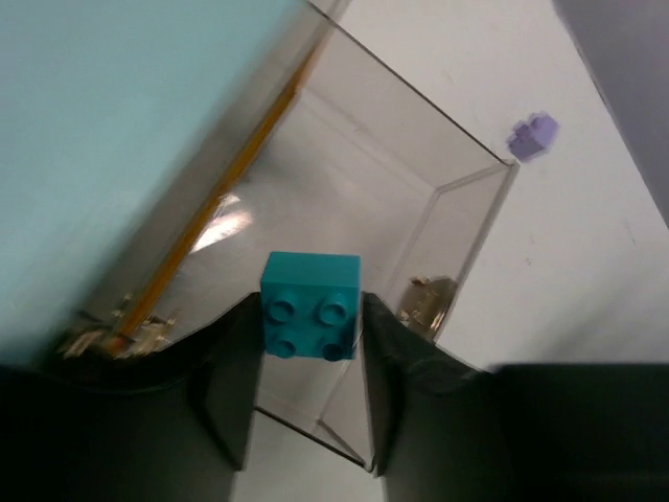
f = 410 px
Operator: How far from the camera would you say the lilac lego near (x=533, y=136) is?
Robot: The camera is 14.4 in from the lilac lego near (x=533, y=136).
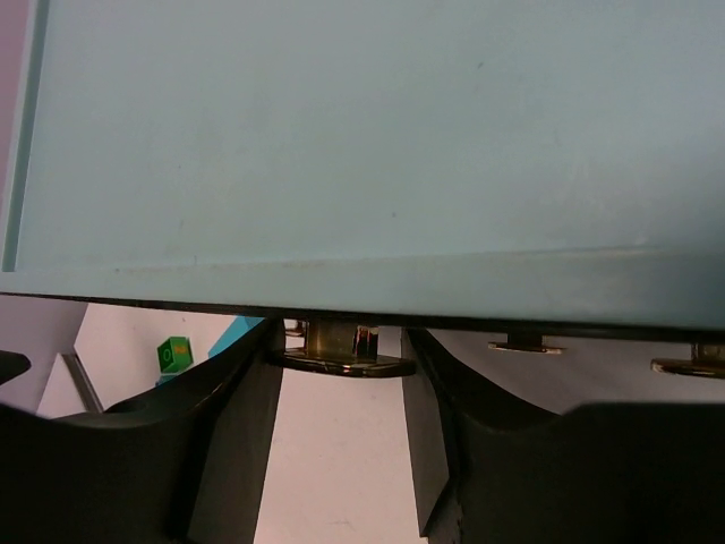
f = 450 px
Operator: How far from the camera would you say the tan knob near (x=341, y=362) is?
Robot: The camera is 4.4 in from the tan knob near (x=341, y=362).
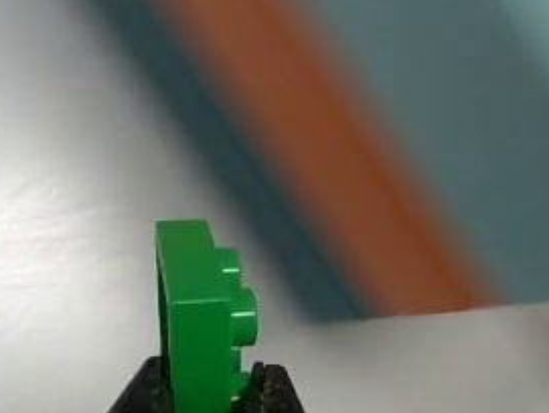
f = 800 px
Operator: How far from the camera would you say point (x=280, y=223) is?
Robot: The camera is 13.2 in from point (x=280, y=223).
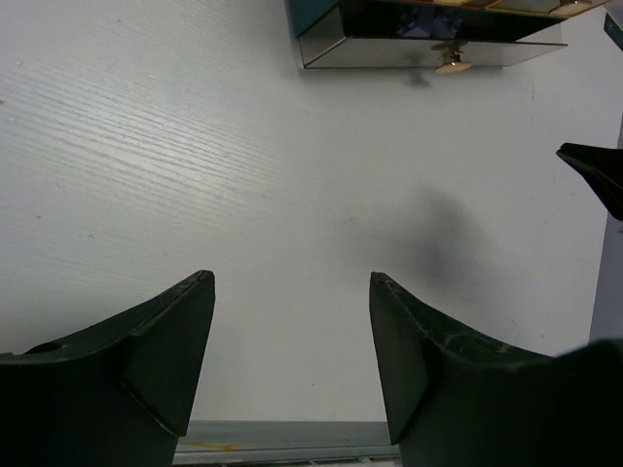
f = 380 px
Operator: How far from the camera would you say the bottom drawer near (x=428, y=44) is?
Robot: The camera is 13.8 in from the bottom drawer near (x=428, y=44).
